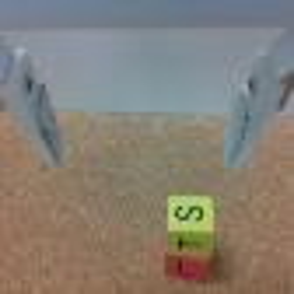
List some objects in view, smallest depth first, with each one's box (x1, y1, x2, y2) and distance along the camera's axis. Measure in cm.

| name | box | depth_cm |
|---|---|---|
| yellow letter block | [168, 196, 214, 259] | 27.9 |
| red letter block | [164, 245, 206, 284] | 30.3 |

